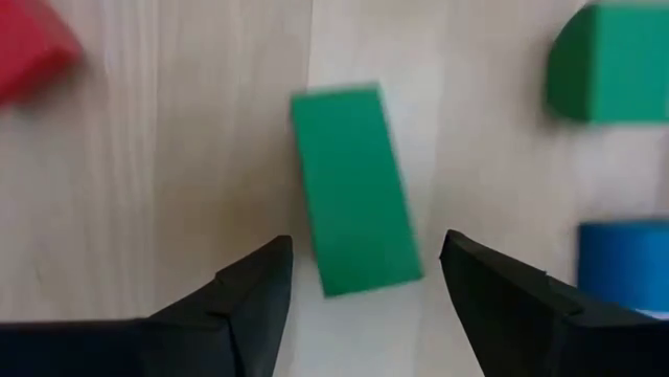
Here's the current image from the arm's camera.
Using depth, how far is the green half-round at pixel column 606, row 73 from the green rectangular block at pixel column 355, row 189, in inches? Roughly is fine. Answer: Roughly 3 in.
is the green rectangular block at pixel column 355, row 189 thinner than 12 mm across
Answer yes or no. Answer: No.
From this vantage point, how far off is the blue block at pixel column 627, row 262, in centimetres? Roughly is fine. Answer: It's roughly 12 cm from the lens.
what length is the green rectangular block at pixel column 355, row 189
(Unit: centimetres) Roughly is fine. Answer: I'd say 6 cm.
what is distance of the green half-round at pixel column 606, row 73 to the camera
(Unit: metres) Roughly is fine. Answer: 0.11 m, roughly.
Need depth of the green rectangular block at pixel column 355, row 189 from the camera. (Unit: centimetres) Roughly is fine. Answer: It's 10 cm away.
